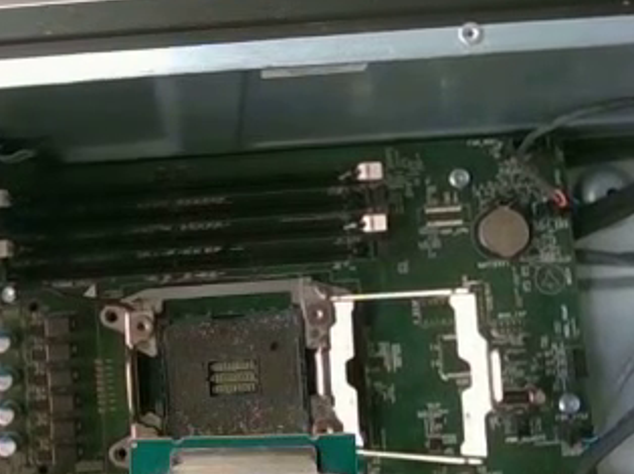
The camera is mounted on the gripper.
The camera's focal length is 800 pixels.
estimated 3D distance, the spot at [338, 25] to the spot at [309, 99] (inches): 2.9
Distance (the spot at [396, 29], the spot at [178, 364]) (inches): 7.0
nearest pick (the spot at [338, 25], the spot at [219, 180]): spot at [338, 25]
